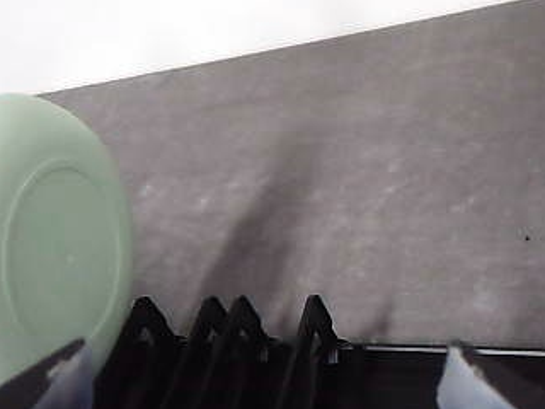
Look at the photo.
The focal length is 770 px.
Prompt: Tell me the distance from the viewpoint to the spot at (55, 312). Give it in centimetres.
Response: 44.8 centimetres

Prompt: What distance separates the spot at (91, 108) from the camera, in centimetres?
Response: 92.2 centimetres

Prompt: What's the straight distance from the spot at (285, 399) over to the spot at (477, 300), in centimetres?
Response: 16.0 centimetres

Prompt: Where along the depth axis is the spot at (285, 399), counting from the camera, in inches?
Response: 16.7 inches

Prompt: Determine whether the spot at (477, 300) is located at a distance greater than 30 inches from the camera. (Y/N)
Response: N

